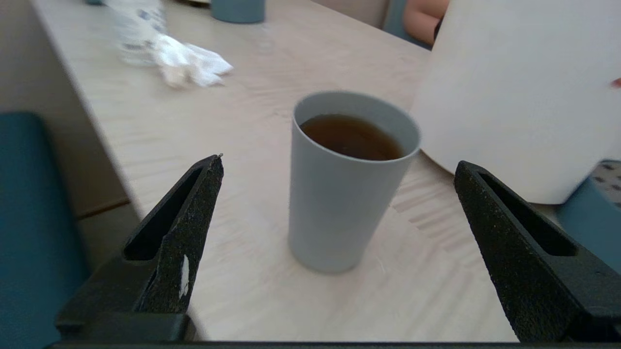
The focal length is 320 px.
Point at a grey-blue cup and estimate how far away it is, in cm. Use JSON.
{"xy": [344, 184], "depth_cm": 18.0}
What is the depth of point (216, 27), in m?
0.66
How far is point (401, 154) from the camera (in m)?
0.21
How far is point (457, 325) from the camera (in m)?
0.23
